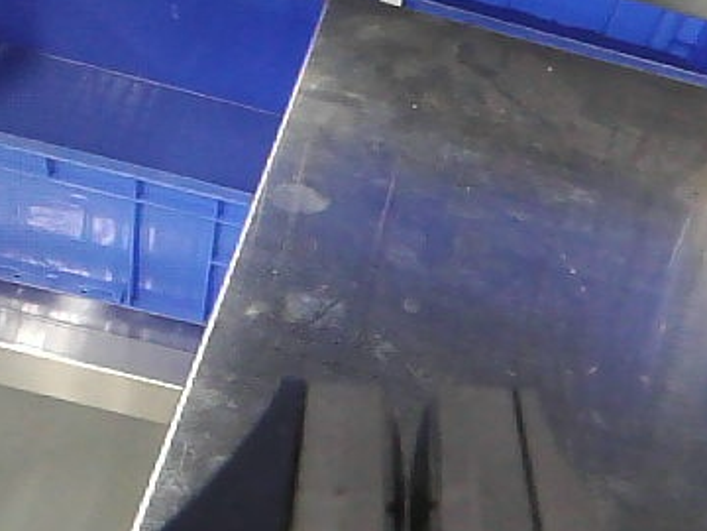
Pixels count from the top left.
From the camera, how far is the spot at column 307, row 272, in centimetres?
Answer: approx. 38.6cm
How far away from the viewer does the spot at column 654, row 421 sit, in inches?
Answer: approx. 14.4in
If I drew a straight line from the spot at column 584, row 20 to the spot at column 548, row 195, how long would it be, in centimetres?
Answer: approx. 72.8cm
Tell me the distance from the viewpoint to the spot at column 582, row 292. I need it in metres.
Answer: approx. 0.407m
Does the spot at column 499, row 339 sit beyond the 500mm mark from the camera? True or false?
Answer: false
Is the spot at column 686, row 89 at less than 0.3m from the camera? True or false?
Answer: false
